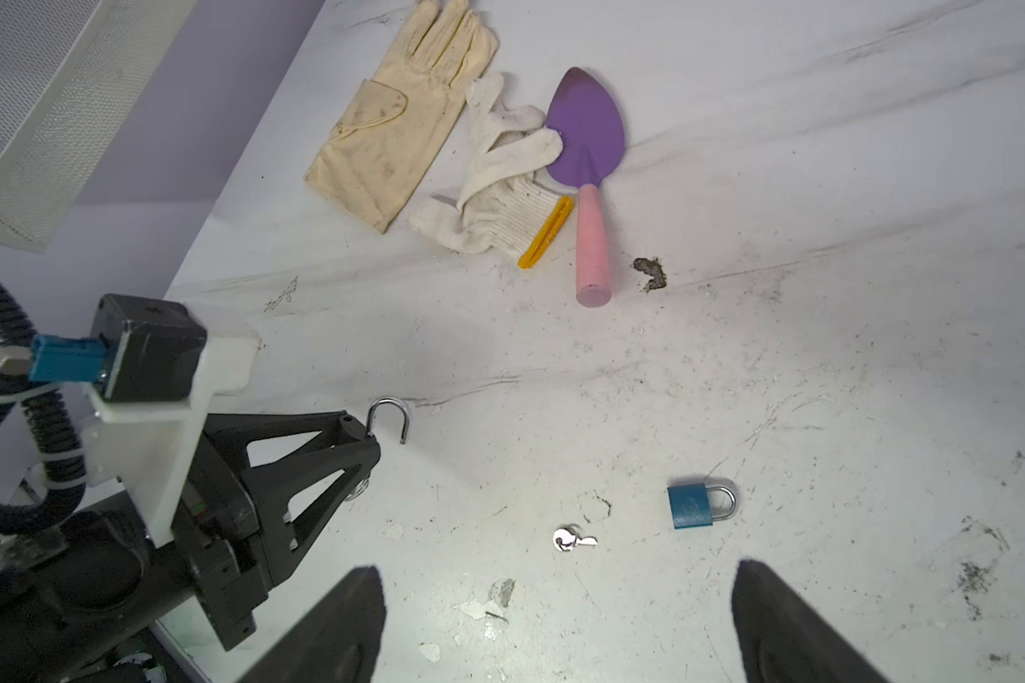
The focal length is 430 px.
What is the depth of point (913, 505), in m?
0.26
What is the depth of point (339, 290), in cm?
42.8
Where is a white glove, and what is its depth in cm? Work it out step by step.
Location: (502, 210)
Edge pixels: (465, 252), (532, 107)
Size in the image = √((532 − 465)² + (252 − 107)²) = 160 px
Real size ≈ 14.2 cm
Depth = focal length × real size ÷ size in the image = 430 × 14.2 ÷ 160 = 38.2 cm
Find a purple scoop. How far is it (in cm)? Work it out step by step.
Location: (583, 114)
Edge pixels: (583, 70), (588, 184)
Size in the image = √((588 − 583)² + (184 − 70)²) = 114 px
Real size ≈ 10.0 cm
Depth = focal length × real size ÷ size in the image = 430 × 10.0 ÷ 114 = 37.7 cm
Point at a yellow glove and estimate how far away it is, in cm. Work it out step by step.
Location: (390, 132)
Edge pixels: (343, 208), (469, 7)
Size in the image = √((469 − 343)² + (208 − 7)²) = 237 px
Real size ≈ 23.9 cm
Depth = focal length × real size ÷ size in the image = 430 × 23.9 ÷ 237 = 43.4 cm
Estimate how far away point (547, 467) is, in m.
0.32
